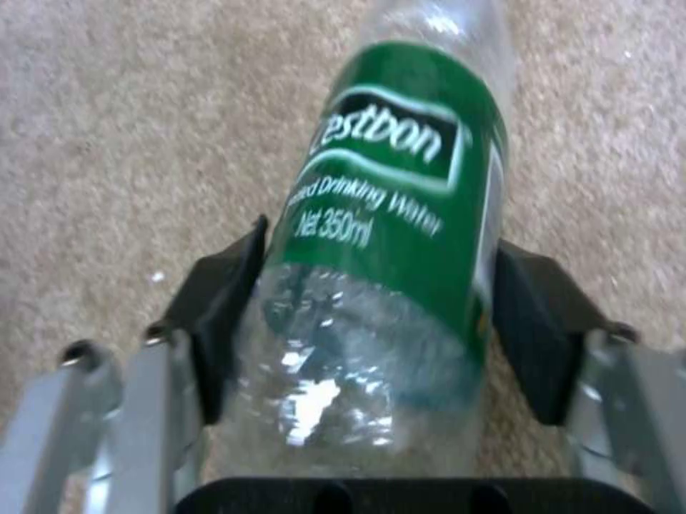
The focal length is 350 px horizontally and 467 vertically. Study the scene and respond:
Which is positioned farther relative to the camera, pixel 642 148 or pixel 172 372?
pixel 642 148

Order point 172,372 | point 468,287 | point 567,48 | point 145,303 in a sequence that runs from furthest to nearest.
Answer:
1. point 567,48
2. point 145,303
3. point 468,287
4. point 172,372

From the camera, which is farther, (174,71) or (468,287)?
(174,71)

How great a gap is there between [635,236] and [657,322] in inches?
1.02

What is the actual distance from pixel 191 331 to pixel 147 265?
2.82 inches

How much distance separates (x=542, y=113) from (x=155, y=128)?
0.175m

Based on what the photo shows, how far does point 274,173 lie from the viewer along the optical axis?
0.147 m

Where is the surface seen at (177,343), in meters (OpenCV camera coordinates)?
(-0.036, 0.014, 0.076)

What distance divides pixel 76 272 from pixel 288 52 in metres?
0.116

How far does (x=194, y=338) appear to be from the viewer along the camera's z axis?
0.079m

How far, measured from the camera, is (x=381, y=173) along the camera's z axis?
0.295 feet

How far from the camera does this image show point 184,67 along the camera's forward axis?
0.168 metres

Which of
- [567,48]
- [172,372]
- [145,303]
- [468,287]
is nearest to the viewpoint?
[172,372]

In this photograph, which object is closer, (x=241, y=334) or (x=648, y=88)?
(x=241, y=334)

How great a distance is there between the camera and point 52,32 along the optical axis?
7.03 inches

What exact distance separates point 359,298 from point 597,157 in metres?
0.130

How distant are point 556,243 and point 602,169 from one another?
35 mm

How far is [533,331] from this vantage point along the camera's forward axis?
0.089m

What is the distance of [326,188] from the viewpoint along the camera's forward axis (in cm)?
9.2

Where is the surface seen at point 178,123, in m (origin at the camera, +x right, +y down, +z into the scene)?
(-0.075, -0.046, 0.158)

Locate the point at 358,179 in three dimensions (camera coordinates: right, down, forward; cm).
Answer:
(0.4, -1.5, 9.0)

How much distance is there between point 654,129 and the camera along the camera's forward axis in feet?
0.486

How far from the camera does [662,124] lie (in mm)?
149
